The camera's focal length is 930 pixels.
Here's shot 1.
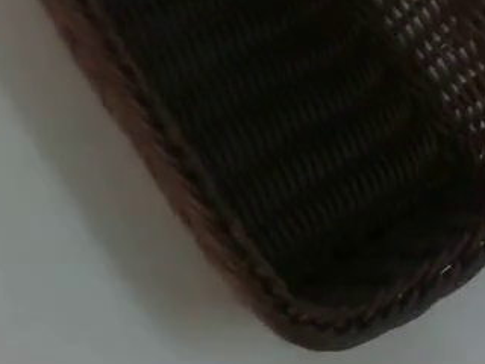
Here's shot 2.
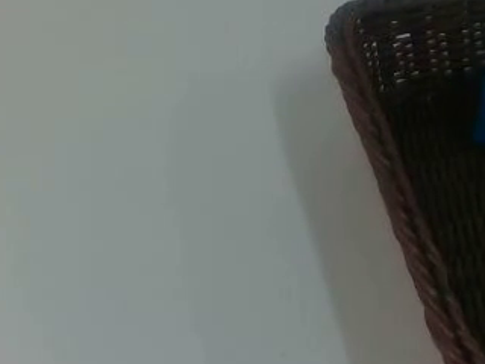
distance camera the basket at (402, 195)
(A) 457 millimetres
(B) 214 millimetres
A
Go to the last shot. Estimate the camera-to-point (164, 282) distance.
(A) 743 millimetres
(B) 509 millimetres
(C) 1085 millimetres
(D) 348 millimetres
B
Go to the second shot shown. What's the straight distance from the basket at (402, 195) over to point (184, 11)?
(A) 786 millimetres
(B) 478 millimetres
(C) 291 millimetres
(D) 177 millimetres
C
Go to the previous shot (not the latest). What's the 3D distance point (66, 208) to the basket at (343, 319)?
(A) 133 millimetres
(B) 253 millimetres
A
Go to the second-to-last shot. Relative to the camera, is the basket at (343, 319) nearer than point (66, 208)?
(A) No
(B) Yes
B
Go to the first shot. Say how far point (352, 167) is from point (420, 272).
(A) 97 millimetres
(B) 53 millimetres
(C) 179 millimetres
A
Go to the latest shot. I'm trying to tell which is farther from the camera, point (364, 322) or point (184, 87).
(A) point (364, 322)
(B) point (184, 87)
B
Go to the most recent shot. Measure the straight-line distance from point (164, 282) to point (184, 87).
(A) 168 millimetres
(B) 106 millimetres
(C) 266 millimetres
A
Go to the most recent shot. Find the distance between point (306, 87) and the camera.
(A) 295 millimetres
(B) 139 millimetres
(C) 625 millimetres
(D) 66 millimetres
C
